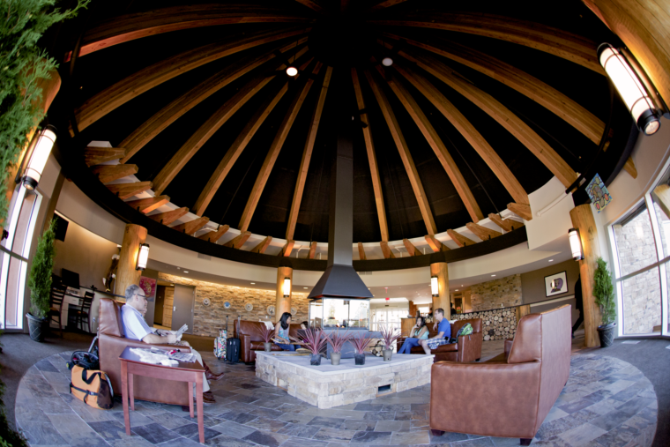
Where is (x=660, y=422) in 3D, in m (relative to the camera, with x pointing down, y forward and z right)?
(1.24, 2.05, 2.02)

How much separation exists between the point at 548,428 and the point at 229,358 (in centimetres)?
553

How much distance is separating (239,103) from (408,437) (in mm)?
6277

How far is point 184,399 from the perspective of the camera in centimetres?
286

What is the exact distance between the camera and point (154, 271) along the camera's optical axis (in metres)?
11.2

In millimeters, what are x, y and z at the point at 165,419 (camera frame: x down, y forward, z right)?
(1569, 2645, -1361)

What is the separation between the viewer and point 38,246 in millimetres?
4637

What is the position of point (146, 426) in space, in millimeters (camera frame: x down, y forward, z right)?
(1498, 2438, -1391)

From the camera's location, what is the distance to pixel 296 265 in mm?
10289

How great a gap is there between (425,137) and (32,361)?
25.8 ft

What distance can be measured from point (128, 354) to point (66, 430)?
0.74 m

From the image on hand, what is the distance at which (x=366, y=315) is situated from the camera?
6359 mm

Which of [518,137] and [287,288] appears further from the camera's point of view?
[287,288]

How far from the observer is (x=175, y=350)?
2945 millimetres

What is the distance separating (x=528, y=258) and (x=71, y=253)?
10921mm

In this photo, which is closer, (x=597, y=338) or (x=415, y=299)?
(x=597, y=338)

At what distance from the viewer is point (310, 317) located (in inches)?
263

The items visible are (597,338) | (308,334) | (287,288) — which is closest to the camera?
(308,334)

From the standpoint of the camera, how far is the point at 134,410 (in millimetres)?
2748

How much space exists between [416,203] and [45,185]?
26.8 ft

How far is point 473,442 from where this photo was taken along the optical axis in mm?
2221

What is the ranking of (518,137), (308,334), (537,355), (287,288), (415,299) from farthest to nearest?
(415,299) > (287,288) > (518,137) > (308,334) > (537,355)

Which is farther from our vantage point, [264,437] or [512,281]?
[512,281]
